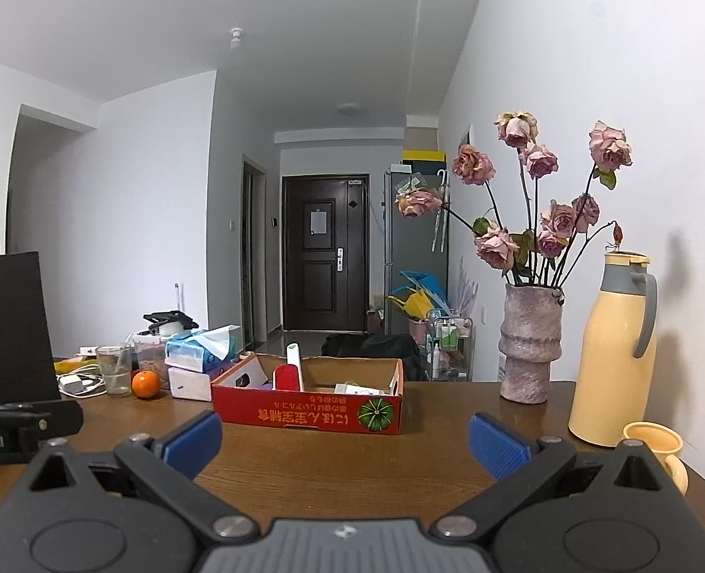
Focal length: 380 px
Q1. Estimate the distance from the camera to the spot at (180,404). Answer in m.
A1. about 0.69 m

Q2. The spot at (399,87) is how far from the camera? Answer in m.
A2. about 3.33 m

Q3. How far away does the spot at (169,243) sit from the point where this was shot? Answer in m.
A3. about 2.91 m

Q4. Along the viewing direction, how far away is the spot at (379,246)? Answer in m.
A4. about 4.98 m

Q5. What is the Euclidean distance between the spot at (169,243) and the spot at (180,404)? Answer in m.
A5. about 2.59 m

